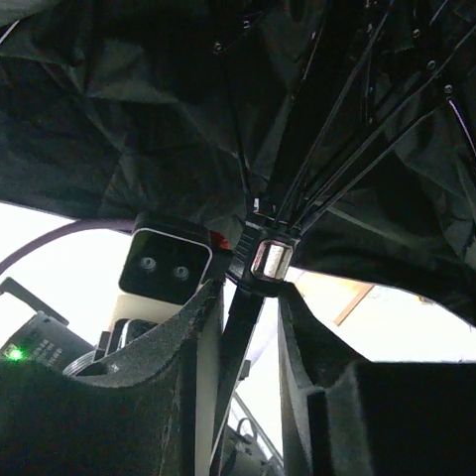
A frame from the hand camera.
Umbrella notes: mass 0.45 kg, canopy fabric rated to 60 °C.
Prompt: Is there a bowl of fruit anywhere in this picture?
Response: No, there is no bowl of fruit in view.

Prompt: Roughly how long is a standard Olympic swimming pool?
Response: 50 metres

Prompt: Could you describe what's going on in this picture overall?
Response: Two dark gripper fingers reach up from the bottom of the view around the shaft of an open black umbrella, whose canopy and thin ribs fill the upper part. Behind it are a device with two round lenses and some dark equipment with a glowing green light. The background is very bright and mostly white.

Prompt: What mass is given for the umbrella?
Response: 0.45 kg

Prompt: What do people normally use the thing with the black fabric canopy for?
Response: Keeping off rain or sun.

